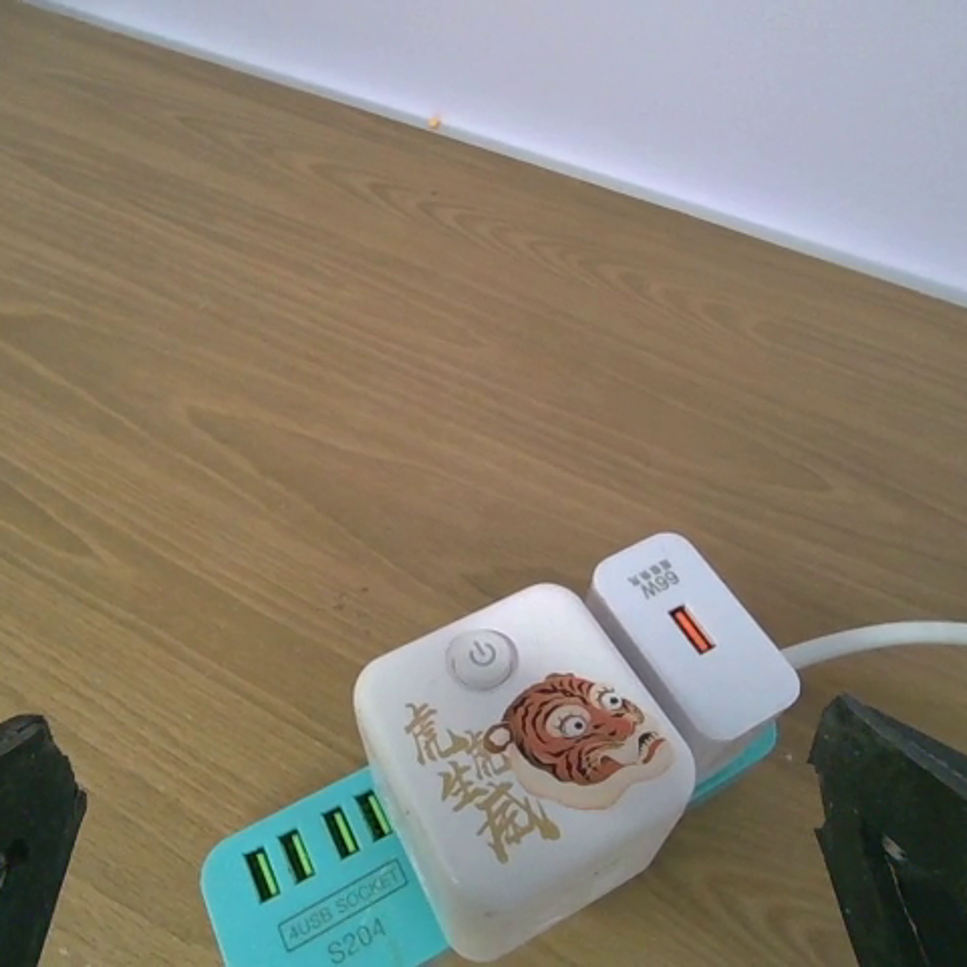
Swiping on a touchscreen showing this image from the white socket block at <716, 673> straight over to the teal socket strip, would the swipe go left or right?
left
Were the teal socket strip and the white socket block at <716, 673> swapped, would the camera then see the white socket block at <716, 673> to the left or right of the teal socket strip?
left
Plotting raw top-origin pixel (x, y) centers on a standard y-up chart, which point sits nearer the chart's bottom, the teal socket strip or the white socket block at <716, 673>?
the white socket block
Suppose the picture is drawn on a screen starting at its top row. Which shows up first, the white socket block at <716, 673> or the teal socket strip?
the white socket block
